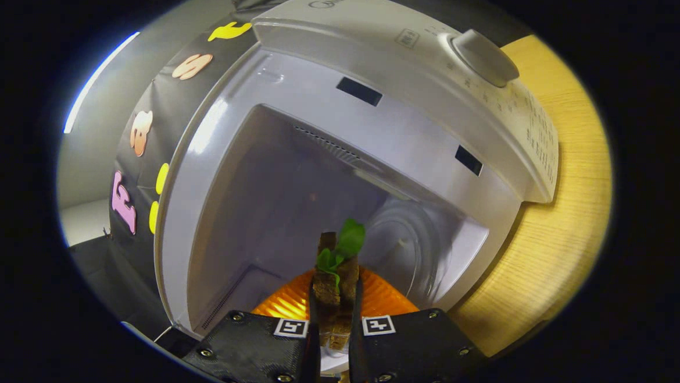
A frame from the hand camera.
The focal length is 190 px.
Query: Which of the spot at pixel (484, 279) and the spot at pixel (263, 312) is at the front, depth-wise?
Result: spot at pixel (263, 312)
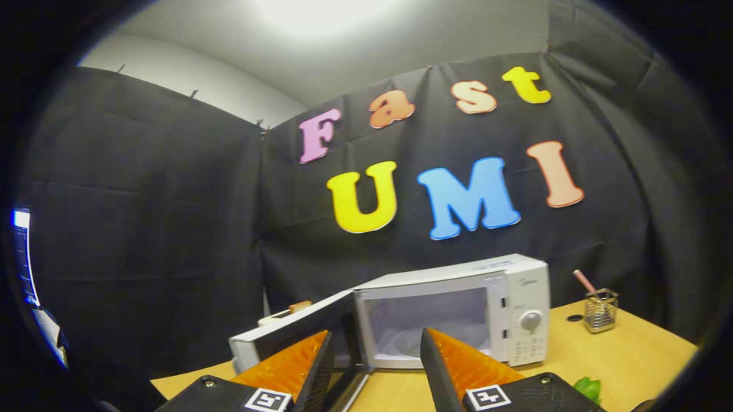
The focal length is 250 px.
Query: Which of the spot at pixel (517, 149) and the small dark disc located at (574, 318) is at the front, depth-wise?
Result: small dark disc located at (574, 318)
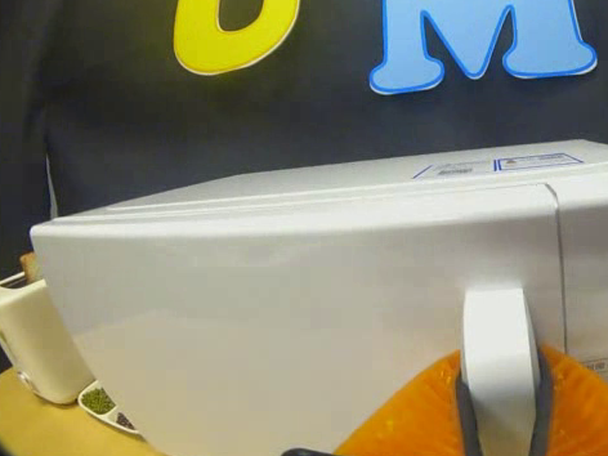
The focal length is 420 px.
Query: Which of the microwave located at (291, 314) and the spot at pixel (174, 285) is at the front, depth-wise?
Result: microwave located at (291, 314)
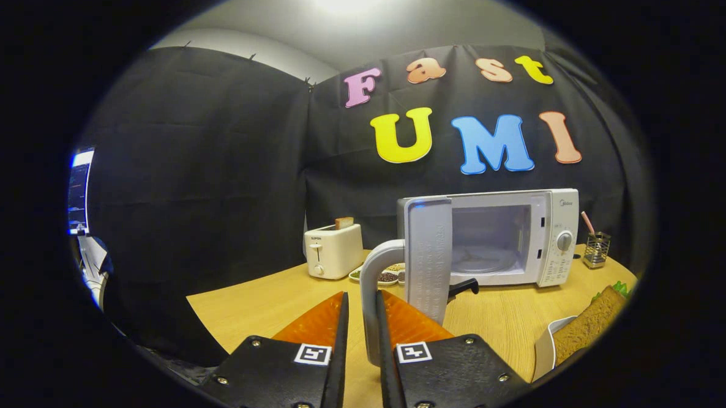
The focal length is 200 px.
Query: Which of the spot at pixel (455, 124) and the spot at pixel (333, 122) is at the front, depth-wise?
Result: spot at pixel (455, 124)
